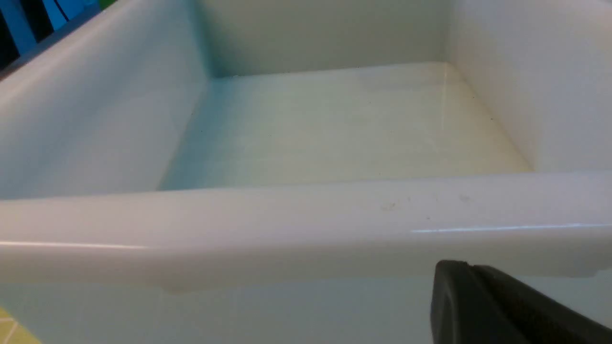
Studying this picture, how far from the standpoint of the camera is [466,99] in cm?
48.8

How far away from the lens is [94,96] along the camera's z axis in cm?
32.3

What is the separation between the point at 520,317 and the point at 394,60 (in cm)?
54.4

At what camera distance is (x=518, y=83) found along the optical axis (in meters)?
0.392

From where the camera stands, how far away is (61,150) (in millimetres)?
279

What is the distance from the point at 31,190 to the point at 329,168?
234 mm

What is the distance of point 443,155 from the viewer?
0.401 m

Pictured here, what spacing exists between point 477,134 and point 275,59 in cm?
29.8

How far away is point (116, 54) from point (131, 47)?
0.031m

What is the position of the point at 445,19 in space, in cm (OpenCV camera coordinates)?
(17.7, -20.4, 55.9)

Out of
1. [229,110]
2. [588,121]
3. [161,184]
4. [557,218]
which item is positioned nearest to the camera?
[557,218]

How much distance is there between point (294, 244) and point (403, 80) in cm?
45.1

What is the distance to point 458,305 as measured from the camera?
0.297 feet

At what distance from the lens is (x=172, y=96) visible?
1.525 feet

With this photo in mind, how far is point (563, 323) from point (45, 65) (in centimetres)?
31.7

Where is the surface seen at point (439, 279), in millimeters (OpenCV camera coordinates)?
(34, 26, 111)

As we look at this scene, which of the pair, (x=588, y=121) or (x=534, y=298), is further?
(x=588, y=121)

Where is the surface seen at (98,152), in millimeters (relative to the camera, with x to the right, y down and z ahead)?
(-154, -18, 319)

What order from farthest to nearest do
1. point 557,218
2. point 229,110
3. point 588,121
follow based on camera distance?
1. point 229,110
2. point 588,121
3. point 557,218

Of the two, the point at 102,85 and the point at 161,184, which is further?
the point at 161,184

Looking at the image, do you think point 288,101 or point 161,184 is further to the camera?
point 288,101

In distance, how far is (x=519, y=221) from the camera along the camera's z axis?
5.23 inches

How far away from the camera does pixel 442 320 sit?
105 mm
